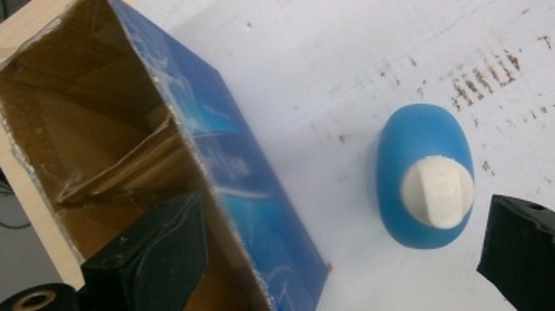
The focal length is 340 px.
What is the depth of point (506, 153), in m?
0.329
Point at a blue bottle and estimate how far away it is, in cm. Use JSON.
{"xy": [425, 187], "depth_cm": 15.2}
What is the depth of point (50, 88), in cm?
25.2
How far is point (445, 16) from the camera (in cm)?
33.1
